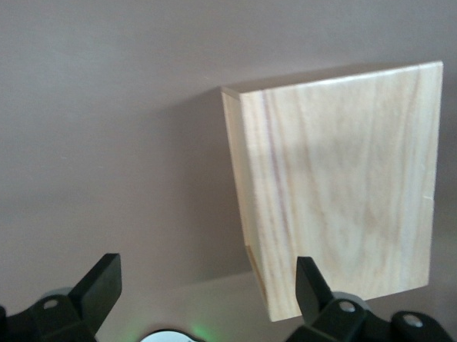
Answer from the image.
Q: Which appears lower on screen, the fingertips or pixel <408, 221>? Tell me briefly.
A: The fingertips are lower in the image.
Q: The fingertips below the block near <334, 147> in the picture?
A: Yes.
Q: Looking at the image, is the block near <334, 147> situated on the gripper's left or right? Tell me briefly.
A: For alignment with the block near <334, 147>, the direction of travel is right.
